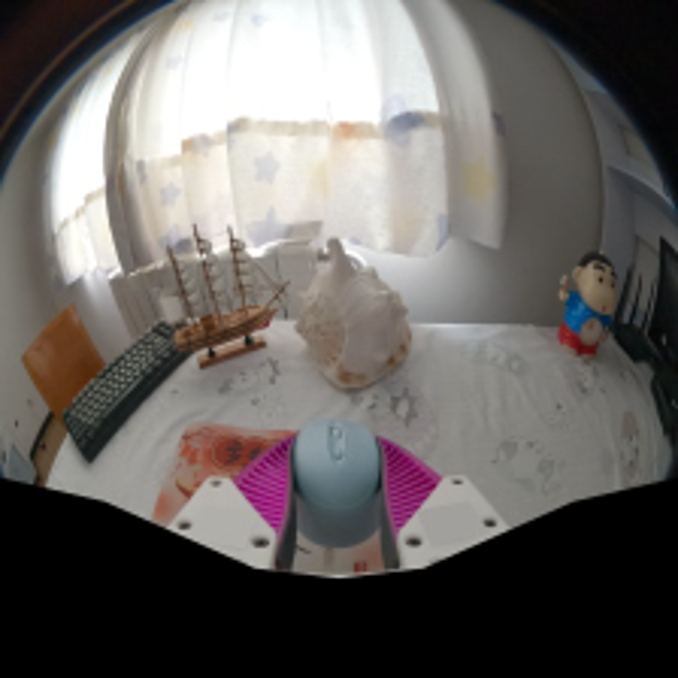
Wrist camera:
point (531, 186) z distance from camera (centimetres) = 46.0
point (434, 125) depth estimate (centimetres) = 37.3
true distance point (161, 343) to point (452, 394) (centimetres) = 51.0
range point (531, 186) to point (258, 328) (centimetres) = 75.0
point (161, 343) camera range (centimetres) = 42.1
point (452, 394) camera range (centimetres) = 35.1
